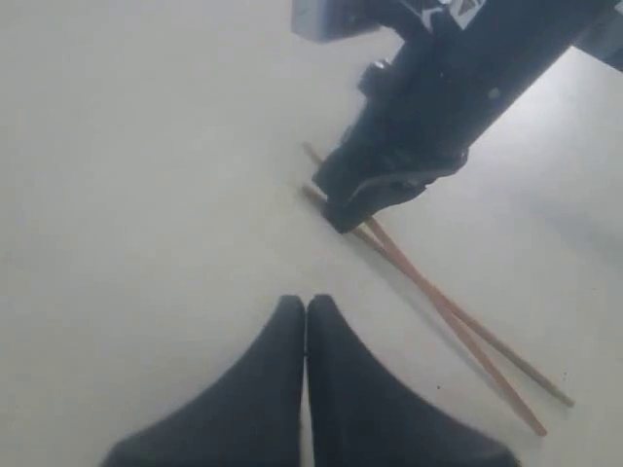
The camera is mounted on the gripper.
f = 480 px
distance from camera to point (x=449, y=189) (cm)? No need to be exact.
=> It's about 41cm away.
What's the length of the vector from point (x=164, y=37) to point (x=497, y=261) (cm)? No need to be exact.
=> That's roughly 37cm.
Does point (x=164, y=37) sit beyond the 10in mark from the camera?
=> Yes
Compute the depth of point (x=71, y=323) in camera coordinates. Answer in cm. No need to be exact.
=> 28cm from the camera.
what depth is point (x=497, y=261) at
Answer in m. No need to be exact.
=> It's roughly 0.37m from the lens.
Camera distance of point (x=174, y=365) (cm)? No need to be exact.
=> I'd say 28cm.
